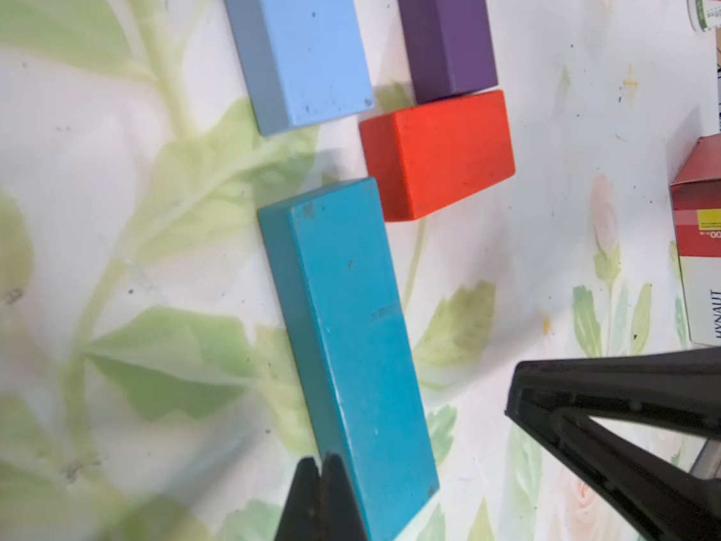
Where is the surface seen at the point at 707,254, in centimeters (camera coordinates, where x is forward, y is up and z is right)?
(34.5, 1.3, 25.6)

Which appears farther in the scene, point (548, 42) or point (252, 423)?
point (548, 42)

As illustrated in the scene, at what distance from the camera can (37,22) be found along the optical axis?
0.073 meters

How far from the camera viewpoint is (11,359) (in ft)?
0.241

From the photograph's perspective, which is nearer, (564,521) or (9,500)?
(9,500)

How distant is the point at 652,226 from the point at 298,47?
12.07 inches

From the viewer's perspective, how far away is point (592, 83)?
0.244 metres

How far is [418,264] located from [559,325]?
11.0 cm

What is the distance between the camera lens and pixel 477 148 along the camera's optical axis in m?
0.145

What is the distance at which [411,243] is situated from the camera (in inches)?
5.75

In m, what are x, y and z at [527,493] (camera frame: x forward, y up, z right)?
(0.204, -0.091, 0.072)

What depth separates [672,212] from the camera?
347mm

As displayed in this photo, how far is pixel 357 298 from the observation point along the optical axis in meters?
0.114

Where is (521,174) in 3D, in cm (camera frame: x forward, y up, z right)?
(19.4, 4.0, 7.0)

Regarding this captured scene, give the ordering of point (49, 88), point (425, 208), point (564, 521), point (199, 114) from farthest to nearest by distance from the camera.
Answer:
1. point (564, 521)
2. point (425, 208)
3. point (199, 114)
4. point (49, 88)

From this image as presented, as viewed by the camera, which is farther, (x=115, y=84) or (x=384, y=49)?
(x=384, y=49)

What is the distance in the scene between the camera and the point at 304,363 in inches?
4.47

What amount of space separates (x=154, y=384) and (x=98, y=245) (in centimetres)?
3.0

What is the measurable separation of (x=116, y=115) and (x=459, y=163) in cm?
9.8

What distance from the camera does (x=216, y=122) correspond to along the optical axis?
97mm

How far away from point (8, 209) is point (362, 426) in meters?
0.092

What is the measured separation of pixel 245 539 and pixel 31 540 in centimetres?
4.7

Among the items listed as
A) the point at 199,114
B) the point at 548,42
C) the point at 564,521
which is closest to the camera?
the point at 199,114
